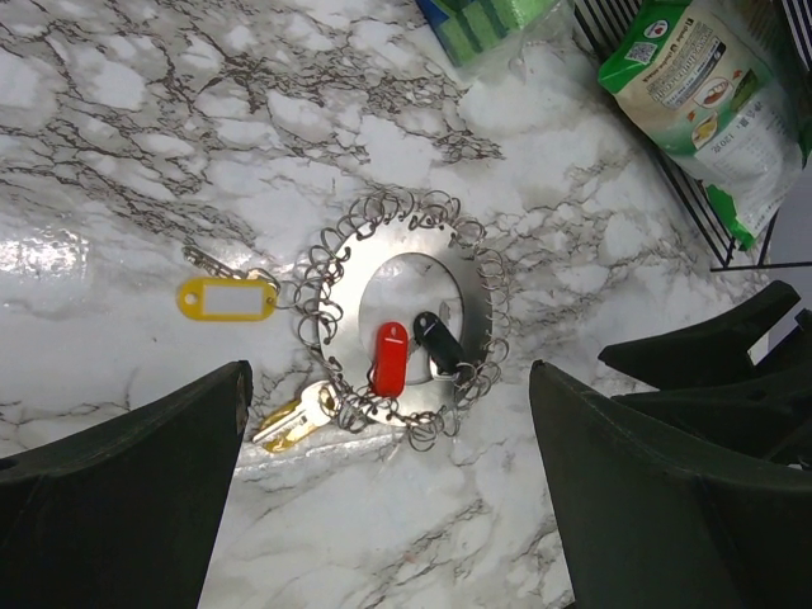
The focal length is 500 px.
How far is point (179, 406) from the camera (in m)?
0.105
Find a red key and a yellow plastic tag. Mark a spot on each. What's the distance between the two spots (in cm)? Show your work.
Red key: pixel (393, 336), depth ≈ 31.3 cm
Yellow plastic tag: pixel (207, 298), depth ≈ 25.1 cm
Gap in the image plane ≈ 9.5 cm
Depth gap = 31.3 - 25.1 = 6.2 cm
Distance = √(gap in the image plane² + depth gap²) = √(9.5² + 6.2²) = 11.3 cm
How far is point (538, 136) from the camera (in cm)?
40.1
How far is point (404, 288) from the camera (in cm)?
32.5
